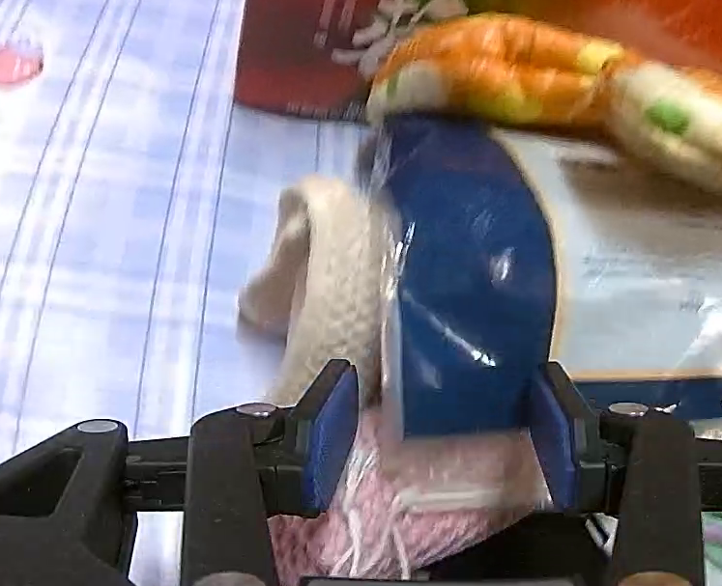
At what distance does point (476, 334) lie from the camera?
14.9 cm

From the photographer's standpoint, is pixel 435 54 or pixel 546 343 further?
pixel 435 54

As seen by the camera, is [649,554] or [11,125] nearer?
[649,554]

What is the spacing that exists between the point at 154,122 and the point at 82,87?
0.115 feet

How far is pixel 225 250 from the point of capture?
0.775ft

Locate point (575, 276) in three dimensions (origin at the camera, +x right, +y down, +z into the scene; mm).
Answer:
(49, -3, 162)

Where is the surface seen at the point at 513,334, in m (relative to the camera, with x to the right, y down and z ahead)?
(0.032, 0.009, 0.151)

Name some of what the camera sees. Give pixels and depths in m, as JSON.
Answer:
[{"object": "orange patterned cloth", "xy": [651, 123], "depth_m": 0.146}, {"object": "blue plastic-wrapped package", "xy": [476, 268], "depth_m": 0.154}]

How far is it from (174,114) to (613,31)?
0.543 ft

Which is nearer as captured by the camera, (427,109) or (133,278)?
(427,109)

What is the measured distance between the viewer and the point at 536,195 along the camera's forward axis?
0.168 m

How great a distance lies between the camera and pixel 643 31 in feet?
0.759

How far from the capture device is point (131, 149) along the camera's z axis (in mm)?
249

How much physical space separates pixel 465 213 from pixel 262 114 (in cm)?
13.7

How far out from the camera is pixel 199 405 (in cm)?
20.6

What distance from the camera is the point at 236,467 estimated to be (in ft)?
0.286

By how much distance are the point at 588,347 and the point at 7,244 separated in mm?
181

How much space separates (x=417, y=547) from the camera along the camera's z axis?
15.1cm
